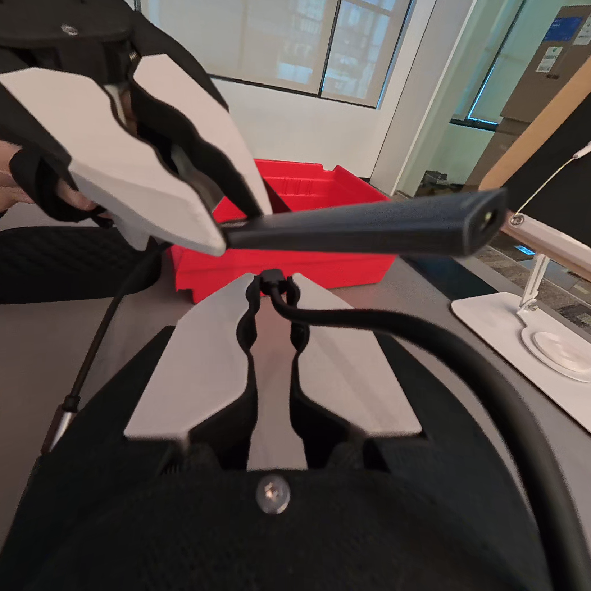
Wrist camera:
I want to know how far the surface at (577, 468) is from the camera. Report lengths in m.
0.272
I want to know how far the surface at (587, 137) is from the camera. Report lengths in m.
0.305
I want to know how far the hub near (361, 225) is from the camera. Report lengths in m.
0.065
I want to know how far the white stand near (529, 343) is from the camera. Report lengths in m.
0.385
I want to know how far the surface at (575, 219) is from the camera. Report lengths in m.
0.298
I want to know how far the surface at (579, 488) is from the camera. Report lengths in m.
0.257
